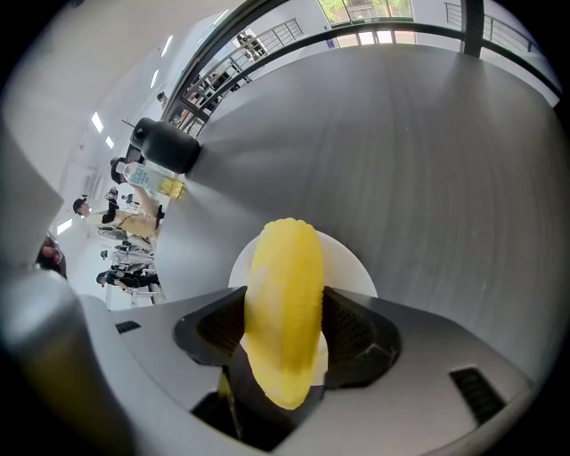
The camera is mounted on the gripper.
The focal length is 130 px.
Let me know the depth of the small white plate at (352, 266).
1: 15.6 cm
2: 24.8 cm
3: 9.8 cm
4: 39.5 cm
3
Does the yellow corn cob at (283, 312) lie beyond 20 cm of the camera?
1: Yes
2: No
2
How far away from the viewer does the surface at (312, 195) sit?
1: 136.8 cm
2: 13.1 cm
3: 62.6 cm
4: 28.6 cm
2
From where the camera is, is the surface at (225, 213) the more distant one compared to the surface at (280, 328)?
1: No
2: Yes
2
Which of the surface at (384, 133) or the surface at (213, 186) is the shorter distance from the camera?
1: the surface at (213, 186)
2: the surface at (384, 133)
2
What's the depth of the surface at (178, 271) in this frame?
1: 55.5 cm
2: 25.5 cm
2
